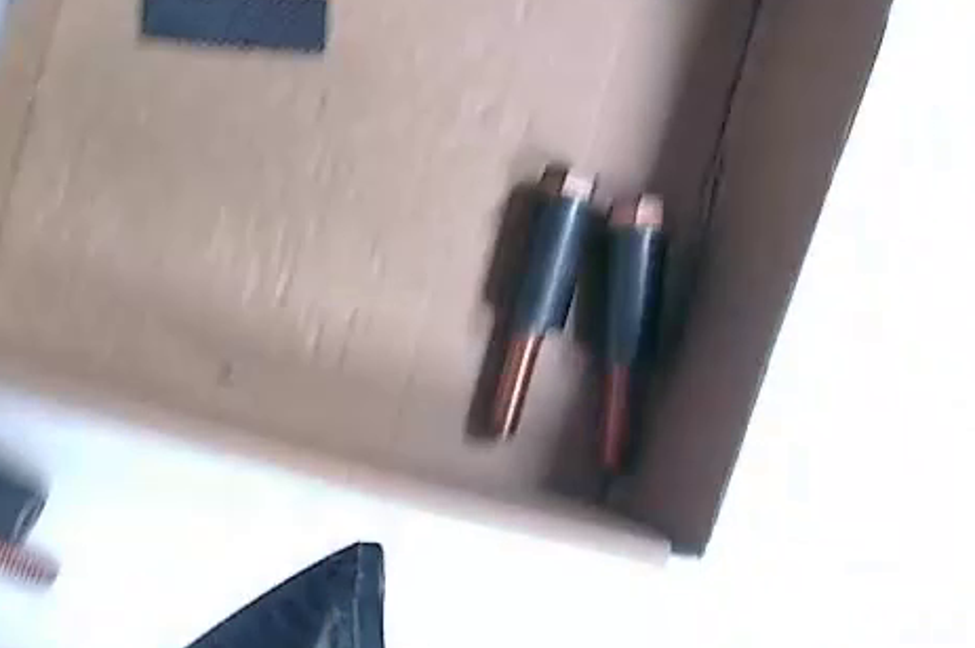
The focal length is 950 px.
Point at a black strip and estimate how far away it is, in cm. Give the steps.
Position in the image: (234, 15)
Edge pixels: (141, 7), (328, 24)
Size in pixels = sqrt((328 - 141)**2 + (24 - 7)**2) = 188 px
Real size ~ 4.9 cm
Distance = focal length * real size / size in pixels = 950 * 4.9 / 188 = 24.8 cm
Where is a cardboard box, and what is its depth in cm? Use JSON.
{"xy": [744, 253], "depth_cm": 23.5}
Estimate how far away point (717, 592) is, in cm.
27.7
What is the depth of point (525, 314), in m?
0.25
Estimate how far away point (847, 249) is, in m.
0.27
